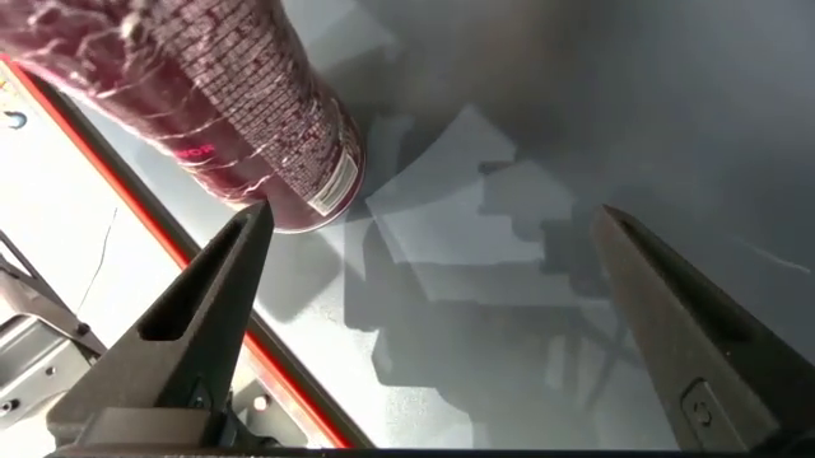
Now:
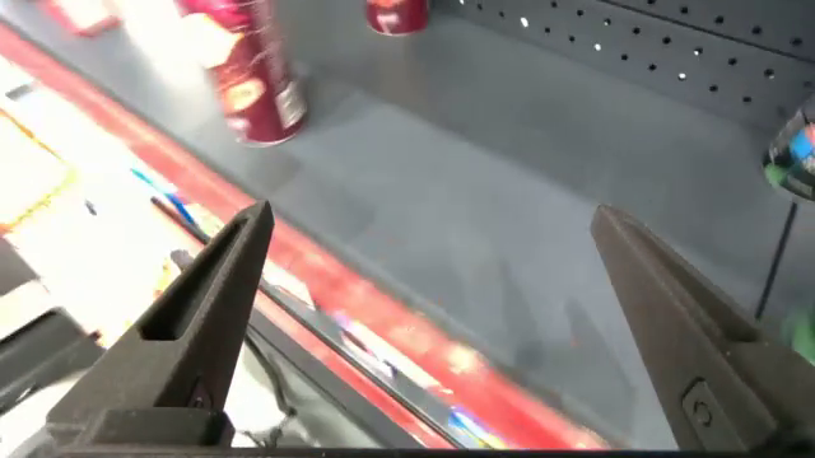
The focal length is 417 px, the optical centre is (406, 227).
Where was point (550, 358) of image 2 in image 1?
out of view
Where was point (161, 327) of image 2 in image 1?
on the gripper
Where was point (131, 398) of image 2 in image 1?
on the gripper
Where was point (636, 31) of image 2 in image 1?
out of view
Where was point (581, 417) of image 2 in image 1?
out of view
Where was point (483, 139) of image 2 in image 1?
hidden
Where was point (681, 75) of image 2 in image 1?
out of view
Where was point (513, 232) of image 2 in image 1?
out of view
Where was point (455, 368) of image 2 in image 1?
out of view
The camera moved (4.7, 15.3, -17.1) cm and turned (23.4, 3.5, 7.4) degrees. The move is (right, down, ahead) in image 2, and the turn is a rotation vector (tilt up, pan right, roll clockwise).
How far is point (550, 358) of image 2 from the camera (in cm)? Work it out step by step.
Match in image 1: out of view, so can't triangulate
Depth ≈ 25.2 cm
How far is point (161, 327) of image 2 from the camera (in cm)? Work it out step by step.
Match in image 1: it moves with the camera, so can't triangulate
Depth ≈ 7.9 cm
